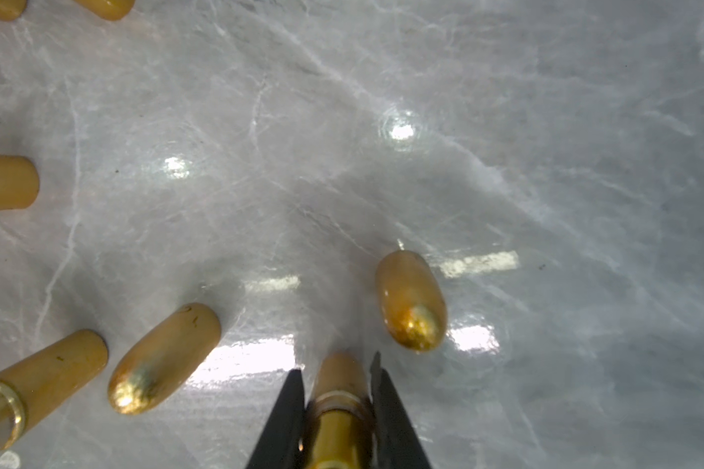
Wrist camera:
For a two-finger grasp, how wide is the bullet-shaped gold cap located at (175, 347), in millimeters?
The bullet-shaped gold cap located at (175, 347) has a width of 18 mm.
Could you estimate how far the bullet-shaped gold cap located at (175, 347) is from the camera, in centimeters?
In camera coordinates, the bullet-shaped gold cap located at (175, 347) has a depth of 10.4 cm.
